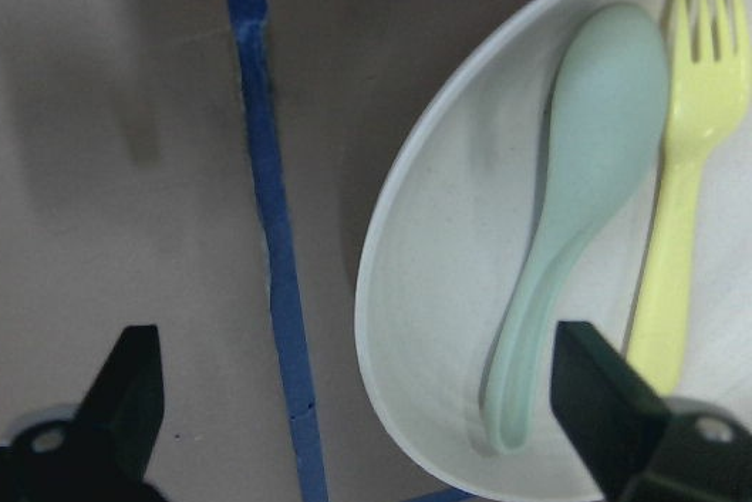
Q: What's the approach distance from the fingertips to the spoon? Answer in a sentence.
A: The forward offset of the spoon from the gripper's fingertips along the gripper's axis is 0.035 m.
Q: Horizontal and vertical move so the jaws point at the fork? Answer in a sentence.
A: Before approaching the fork, the arm must first move 0.100 m right and 0.058 m up.
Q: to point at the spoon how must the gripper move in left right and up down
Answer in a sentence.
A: You point straight at the spoon after moving 0.069 m right and 0.052 m up.
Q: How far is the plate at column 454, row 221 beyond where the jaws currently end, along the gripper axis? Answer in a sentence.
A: The remaining forward travel before the fingers are even with the plate is 0.055 m.
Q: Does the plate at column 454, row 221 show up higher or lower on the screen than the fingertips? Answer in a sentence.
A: In the shot, the plate at column 454, row 221 appears higher than the fingertips.
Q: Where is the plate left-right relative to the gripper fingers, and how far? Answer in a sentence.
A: The left-right offset of the plate with respect to the end effector is 0.033 m right.
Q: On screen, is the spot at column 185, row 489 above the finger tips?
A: No.
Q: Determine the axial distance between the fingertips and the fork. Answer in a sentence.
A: Along where the gripper points, the separation between its tips and the fork is 0.041 m.
